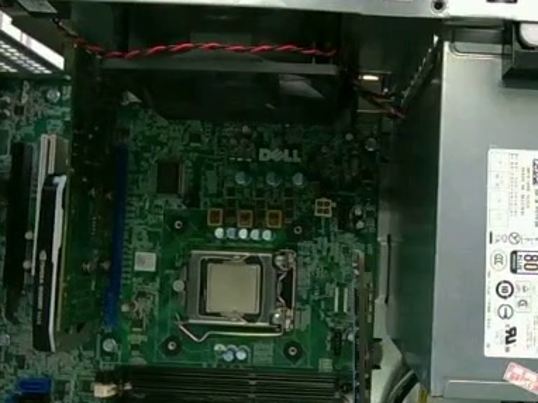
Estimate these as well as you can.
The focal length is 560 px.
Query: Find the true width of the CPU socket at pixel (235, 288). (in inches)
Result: 1.8 inches
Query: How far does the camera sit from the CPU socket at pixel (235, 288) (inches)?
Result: 13.5 inches
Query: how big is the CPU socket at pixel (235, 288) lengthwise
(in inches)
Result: 2.6 inches
